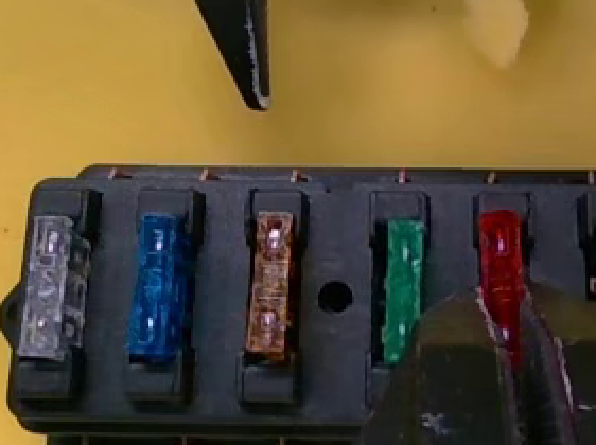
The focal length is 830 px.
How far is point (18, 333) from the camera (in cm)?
11.9
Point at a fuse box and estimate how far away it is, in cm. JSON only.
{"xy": [208, 318], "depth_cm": 12.5}
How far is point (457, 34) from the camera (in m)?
0.163
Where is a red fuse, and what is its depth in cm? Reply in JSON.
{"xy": [501, 227], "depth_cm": 11.4}
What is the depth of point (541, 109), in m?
0.160
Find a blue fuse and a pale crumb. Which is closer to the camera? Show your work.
Blue fuse: at (162, 301), depth ≈ 12.0 cm
Pale crumb: at (497, 11), depth ≈ 16.4 cm
Comparison: 12.0 < 16.4
Answer: blue fuse
